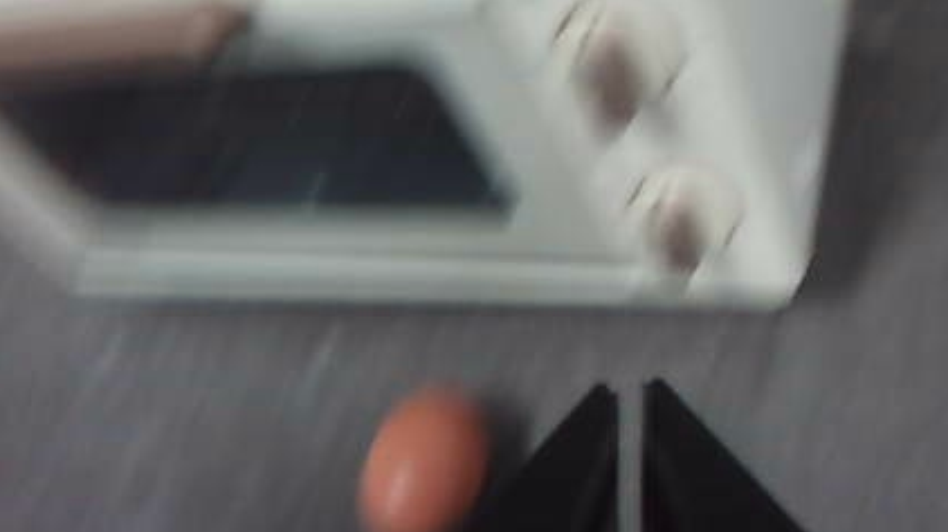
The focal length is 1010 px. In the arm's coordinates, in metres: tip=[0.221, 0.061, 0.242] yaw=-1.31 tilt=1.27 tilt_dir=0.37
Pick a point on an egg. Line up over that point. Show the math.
Egg: pixel (423, 470)
Spot straight below the gripper: below the picture
Offset right in the picture ≈ -0.134 m
Offset up in the picture ≈ 0.131 m
Picture right, in the arm's axes = (cos(yaw), sin(yaw)) = (cos(-1.31), sin(-1.31)) = (0.258, -0.966)
Picture up, in the arm's axes = (-sin(yaw), cos(yaw)) = (0.966, 0.258)
Move = offset right × picture right + offset up × picture up = -0.134 × (0.258, -0.966) + 0.131 × (0.966, 0.258) = (0.092, 0.163) m
Target = tip + move = (0.221, 0.061) + (0.092, 0.163) = (0.313, 0.224) m
Distance to move = √(0.092² + 0.163²) = 0.187 m
Lined up before the move (within 0.02 m)? 0.187 ≥ 0.02, so no
